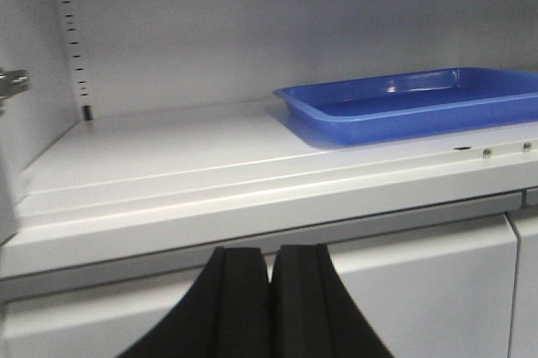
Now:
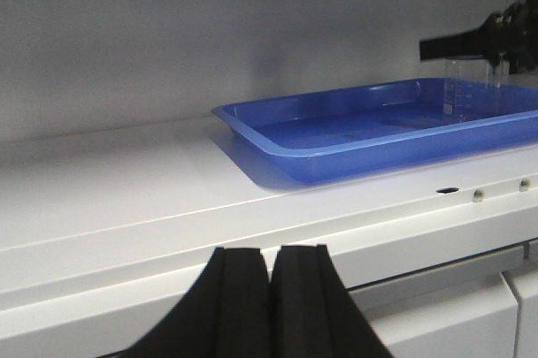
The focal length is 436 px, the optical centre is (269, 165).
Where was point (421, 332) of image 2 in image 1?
[434, 255]
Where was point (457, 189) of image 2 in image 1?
[469, 147]
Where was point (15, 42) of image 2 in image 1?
[117, 34]
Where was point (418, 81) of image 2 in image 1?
[456, 70]
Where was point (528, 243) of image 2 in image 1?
[526, 191]
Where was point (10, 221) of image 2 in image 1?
[130, 163]
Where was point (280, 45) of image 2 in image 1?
[334, 36]
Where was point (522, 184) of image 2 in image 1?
[525, 146]
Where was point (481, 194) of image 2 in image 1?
[490, 152]
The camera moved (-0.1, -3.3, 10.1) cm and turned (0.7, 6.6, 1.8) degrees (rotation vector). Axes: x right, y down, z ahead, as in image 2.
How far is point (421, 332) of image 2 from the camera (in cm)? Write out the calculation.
Match in image 1: (434, 255)
Lens distortion: small
With the camera's turn undone = (434, 255) rotated by (-0.7, -6.6, -1.8) degrees = (382, 253)
Shift in y = 253 - 332 = -79 px
Pixels from centre = 253 - 165 = 88 px
Depth = (focal length × move down - pixels from centre × move ahead) / shift = (436 × (-3.3) - 88 × 10.1) / (-79) = (-1438.8 - 888.8) / (-79) = -2327.6 / (-79) = 29.5 cm
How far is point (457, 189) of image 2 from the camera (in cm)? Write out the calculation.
Match in image 1: (469, 147)
Lens distortion: small
With the camera's turn undone = (469, 147) rotated by (-0.7, -6.6, -1.8) degrees = (410, 148)
Shift in x = 410 - 457 = -47 px
Pixels from centre = 410 - 269 = 141 px
Depth = (focal length × move right - pixels from centre × move ahead) / shift = (436 × (-0.1) - 141 × 10.1) / (-47) = (-43.6 - 1424.1) / (-47) = -1467.7 / (-47) = 31.2 cm
